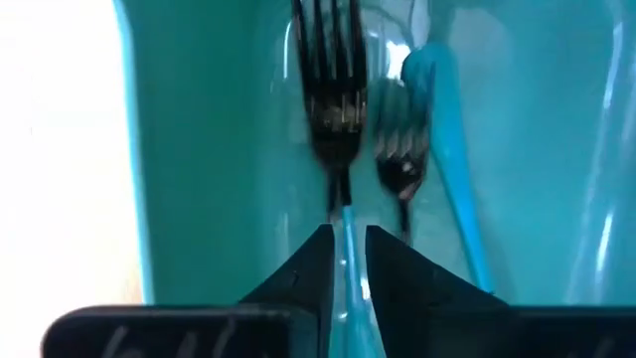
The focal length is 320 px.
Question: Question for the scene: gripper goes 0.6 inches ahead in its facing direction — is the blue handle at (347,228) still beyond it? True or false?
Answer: true

